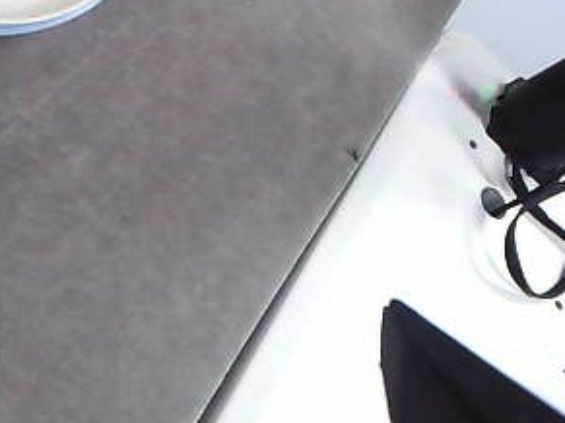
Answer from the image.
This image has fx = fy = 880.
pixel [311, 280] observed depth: 45.0 cm
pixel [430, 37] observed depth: 56.7 cm
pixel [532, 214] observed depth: 56.3 cm
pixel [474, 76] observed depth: 58.2 cm
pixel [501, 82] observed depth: 59.6 cm
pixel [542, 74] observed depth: 55.4 cm
